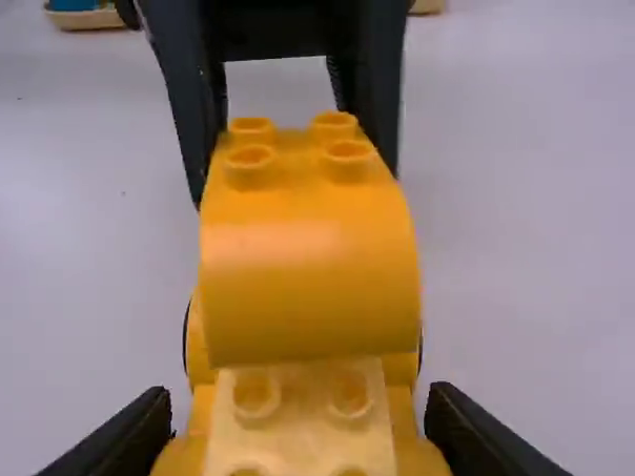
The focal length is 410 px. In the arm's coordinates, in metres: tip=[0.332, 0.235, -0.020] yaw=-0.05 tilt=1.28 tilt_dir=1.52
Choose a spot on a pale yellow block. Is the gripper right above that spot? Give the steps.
Pale yellow block: pixel (299, 426)
Where the gripper would land: (302, 408)
Offset right in the image ≈ -0.001 m
Offset up in the image ≈ -0.018 m
Image right, in the arm's axes = (cos(yaw), sin(yaw)) = (cos(-0.05), sin(-0.05)) = (0.999, -0.050)
Image up, in the arm's axes = (-sin(yaw), cos(yaw)) = (0.050, 0.999)
Move = offset right × image right + offset up × image up = -0.001 × (0.999, -0.050) + (-0.018) × (0.050, 0.999) = (-0.002, -0.018) m
New position = tip + move = (0.332, 0.235) + (-0.002, -0.018) = (0.330, 0.217) m
Distance to move = √((-0.002)² + (-0.018)²) = 0.018 m
Lined up (within 0.02 m)? 0.018 < 0.02, so yes
